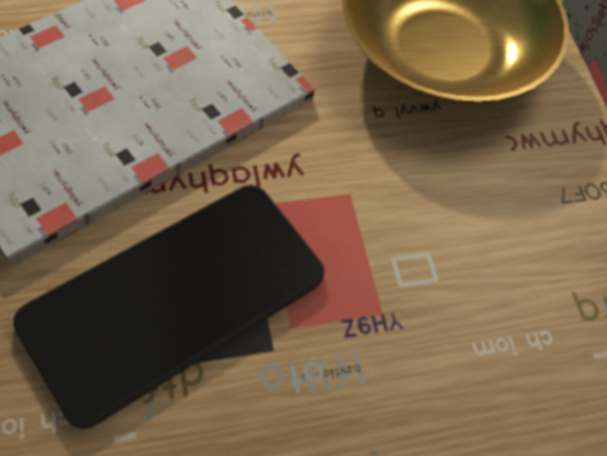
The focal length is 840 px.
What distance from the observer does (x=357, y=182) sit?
514mm

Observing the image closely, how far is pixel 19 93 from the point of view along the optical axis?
1.672ft

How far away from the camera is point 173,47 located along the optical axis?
540mm

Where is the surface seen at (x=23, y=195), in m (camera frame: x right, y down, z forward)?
(-0.158, -0.019, 0.474)

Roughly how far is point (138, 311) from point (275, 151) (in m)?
0.135

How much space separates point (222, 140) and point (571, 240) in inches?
8.65

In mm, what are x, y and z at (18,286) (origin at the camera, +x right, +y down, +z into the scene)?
(-155, 32, 459)

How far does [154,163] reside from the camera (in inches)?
19.43

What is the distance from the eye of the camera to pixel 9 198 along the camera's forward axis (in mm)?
473

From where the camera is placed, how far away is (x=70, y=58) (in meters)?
0.527

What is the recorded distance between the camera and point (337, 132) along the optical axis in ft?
1.744

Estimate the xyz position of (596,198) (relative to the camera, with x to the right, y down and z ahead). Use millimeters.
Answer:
(184, -19, 525)

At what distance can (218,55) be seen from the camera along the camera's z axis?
0.540 meters

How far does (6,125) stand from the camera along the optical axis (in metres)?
0.497

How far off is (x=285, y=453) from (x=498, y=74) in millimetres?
292
